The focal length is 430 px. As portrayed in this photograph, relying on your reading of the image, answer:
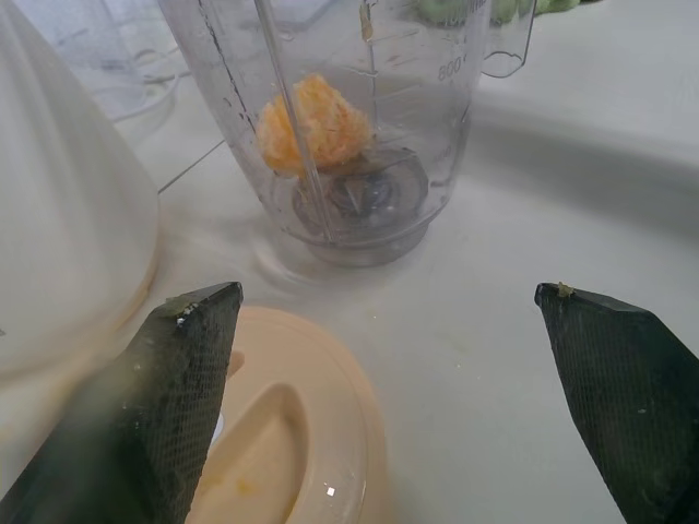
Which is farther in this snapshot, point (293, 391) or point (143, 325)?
point (293, 391)

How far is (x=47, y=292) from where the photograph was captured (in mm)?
180

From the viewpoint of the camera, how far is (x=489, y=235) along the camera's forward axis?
22.9 centimetres

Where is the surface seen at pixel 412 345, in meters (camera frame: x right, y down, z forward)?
(0.028, 0.036, 0.191)

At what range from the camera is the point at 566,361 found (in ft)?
0.286

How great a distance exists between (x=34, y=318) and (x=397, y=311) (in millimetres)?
160

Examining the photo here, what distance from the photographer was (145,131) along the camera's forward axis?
358 millimetres

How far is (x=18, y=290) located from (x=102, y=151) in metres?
0.071

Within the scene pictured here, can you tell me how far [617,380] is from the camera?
0.072 metres

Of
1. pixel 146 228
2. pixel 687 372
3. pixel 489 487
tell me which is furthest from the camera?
pixel 146 228

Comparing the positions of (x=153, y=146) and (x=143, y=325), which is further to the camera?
(x=153, y=146)

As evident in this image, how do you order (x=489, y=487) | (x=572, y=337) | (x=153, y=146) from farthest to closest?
(x=153, y=146), (x=489, y=487), (x=572, y=337)

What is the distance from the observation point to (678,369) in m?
0.062

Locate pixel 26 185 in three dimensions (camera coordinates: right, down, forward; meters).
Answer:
(-0.123, -0.030, 0.162)

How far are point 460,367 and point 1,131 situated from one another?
0.645ft

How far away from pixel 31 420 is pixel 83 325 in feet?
0.152

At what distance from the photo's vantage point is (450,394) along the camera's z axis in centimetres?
17.2

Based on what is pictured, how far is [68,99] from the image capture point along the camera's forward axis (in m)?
0.181

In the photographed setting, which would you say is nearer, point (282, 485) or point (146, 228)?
point (282, 485)

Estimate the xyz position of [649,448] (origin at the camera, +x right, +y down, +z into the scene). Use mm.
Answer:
(46, 28, 64)

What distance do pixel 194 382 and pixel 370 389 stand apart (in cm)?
10.2

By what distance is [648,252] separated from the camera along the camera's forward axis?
0.207m

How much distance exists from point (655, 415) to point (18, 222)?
0.204 m
